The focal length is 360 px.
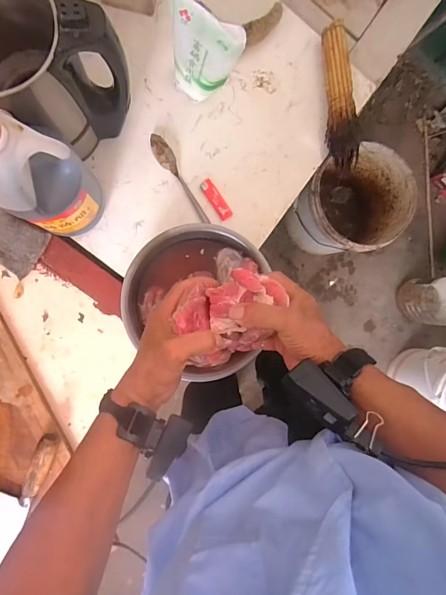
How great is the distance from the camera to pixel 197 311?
0.393m

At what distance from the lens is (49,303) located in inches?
24.98

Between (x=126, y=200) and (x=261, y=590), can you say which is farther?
(x=126, y=200)

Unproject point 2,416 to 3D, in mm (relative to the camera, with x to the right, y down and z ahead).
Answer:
(-376, 203, 615)

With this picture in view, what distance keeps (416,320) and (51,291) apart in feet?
4.101

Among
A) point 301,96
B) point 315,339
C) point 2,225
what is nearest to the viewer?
point 315,339

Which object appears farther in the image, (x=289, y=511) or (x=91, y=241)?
(x=91, y=241)

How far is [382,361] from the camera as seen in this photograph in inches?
56.37

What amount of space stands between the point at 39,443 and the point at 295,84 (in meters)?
0.774

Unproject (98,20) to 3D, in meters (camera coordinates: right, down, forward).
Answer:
(-0.137, -0.305, 0.398)

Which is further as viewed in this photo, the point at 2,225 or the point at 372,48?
the point at 372,48

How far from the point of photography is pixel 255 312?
0.386 metres

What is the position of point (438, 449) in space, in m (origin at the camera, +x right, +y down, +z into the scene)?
(0.186, 0.131, 0.311)

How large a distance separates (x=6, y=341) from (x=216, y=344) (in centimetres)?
42.3

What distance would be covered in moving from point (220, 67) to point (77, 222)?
31.7 centimetres

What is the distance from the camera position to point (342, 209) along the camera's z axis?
1338 mm

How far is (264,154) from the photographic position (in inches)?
26.27

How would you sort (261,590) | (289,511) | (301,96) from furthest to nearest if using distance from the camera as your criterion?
(301,96), (289,511), (261,590)

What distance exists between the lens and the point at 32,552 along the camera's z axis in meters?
0.299

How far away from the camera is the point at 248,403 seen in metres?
0.710

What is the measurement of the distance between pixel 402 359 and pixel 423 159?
76.3 centimetres

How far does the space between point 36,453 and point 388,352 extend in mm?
1270

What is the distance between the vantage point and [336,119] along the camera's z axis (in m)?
0.642
